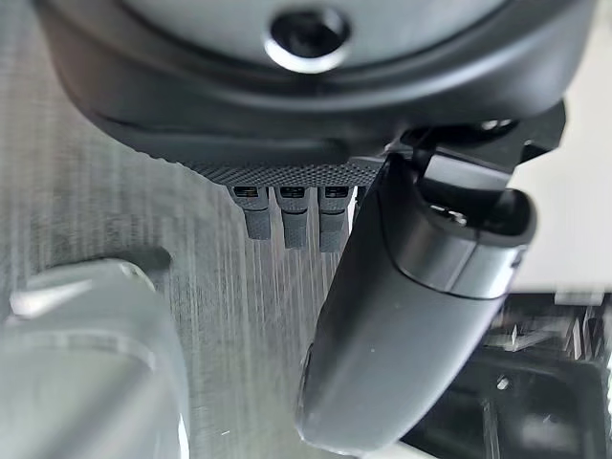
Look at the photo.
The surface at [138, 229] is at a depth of 21.5in.
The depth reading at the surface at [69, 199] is 19.4in.
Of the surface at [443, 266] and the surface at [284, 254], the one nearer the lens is the surface at [443, 266].
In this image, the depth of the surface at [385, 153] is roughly 2.5in.
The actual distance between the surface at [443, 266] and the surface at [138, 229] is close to 24.1in.
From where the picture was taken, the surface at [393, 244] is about 2.4in away.
